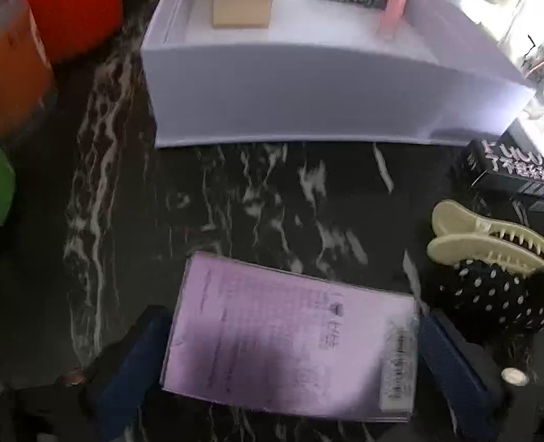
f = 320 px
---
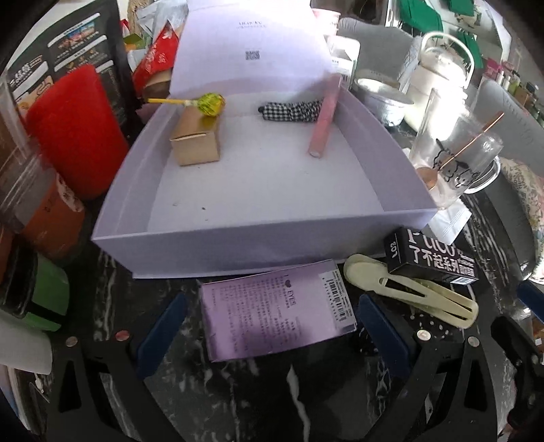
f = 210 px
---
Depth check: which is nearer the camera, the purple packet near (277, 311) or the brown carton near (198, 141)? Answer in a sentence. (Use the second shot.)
Comparing the purple packet near (277, 311) and the brown carton near (198, 141), the smaller distance from the camera belongs to the purple packet.

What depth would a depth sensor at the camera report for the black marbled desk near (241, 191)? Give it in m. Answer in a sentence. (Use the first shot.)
The distance between the lens and the black marbled desk near (241, 191) is 0.147 metres.

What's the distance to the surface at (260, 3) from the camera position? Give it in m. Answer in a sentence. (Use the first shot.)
The distance between the lens and the surface at (260, 3) is 0.193 metres.

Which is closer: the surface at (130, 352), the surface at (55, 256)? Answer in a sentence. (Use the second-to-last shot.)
Of the surface at (130, 352) and the surface at (55, 256), nearest the camera position is the surface at (130, 352).

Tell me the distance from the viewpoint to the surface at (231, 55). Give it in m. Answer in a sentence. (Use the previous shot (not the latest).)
In camera coordinates, the surface at (231, 55) has a depth of 0.114 metres.

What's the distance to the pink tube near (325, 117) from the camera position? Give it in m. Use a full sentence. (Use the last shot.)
The camera's distance to the pink tube near (325, 117) comes out to 0.194 metres.

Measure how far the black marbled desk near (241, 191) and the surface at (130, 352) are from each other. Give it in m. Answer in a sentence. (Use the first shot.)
A string stretched from the black marbled desk near (241, 191) to the surface at (130, 352) would measure 0.088 metres.

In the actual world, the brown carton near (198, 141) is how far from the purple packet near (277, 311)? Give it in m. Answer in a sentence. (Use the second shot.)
Between the brown carton near (198, 141) and the purple packet near (277, 311), the distance is 0.161 metres.

